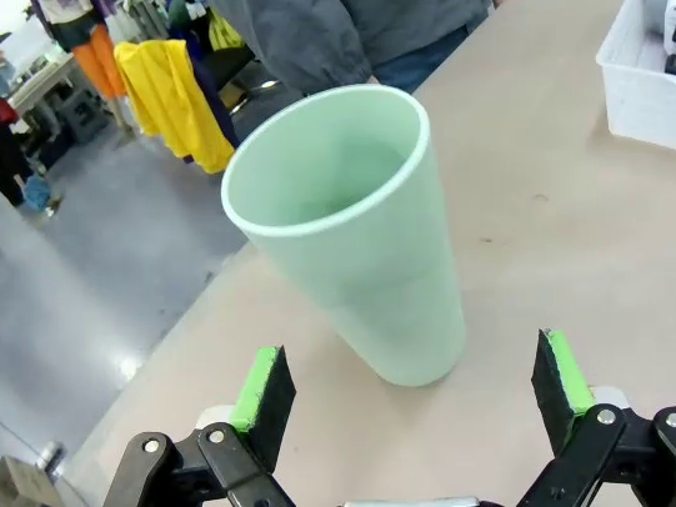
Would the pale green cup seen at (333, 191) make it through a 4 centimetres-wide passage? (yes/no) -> No
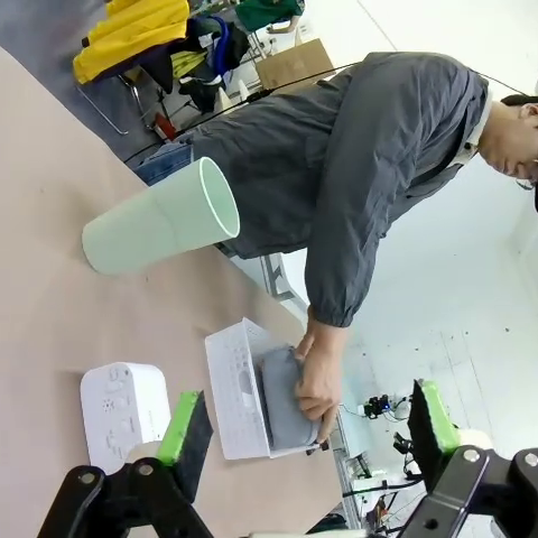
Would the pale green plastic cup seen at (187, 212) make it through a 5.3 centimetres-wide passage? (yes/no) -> No
